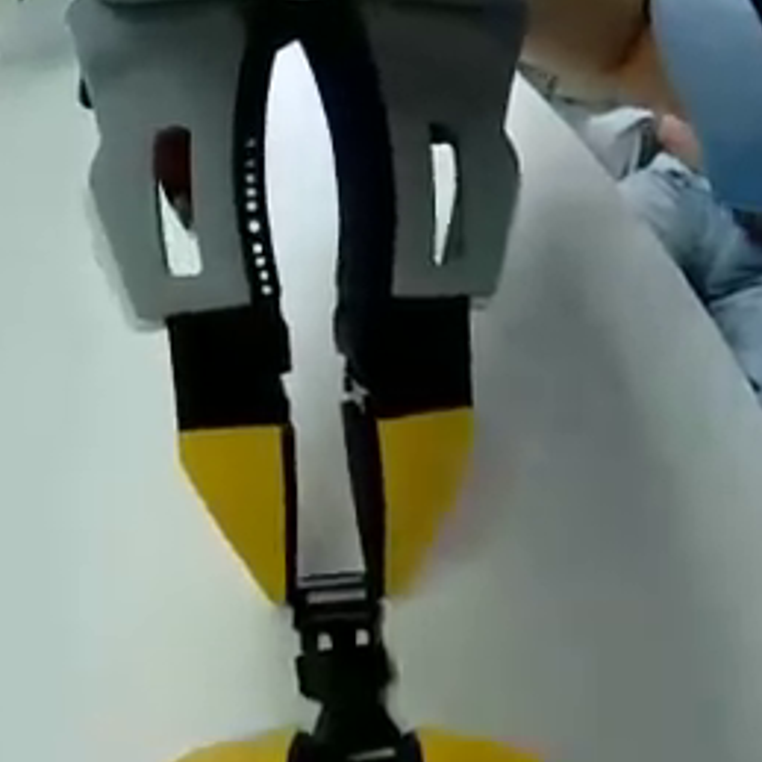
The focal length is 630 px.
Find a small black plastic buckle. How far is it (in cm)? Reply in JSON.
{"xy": [345, 675], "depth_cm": 12.9}
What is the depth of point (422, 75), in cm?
10.1
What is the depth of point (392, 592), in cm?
14.8
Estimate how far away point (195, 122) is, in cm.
9.6
